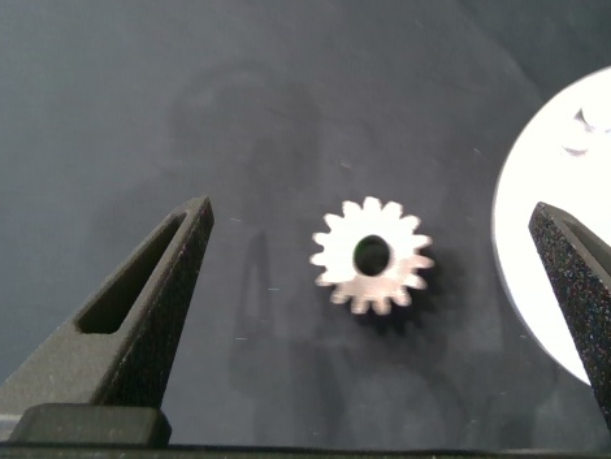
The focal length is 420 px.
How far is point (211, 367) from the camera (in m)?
0.17
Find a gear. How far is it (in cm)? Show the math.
Position in the image: (369, 222)
Edges: (311, 256), (425, 256)
Apparent size = 425 - 311 = 114 px
Real size ≈ 4.0 cm
Distance from the camera = focal length · real size / apparent size = 420 · 4.0 / 114 = 14.7 cm
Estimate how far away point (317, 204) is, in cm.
17.8
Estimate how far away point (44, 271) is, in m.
0.18
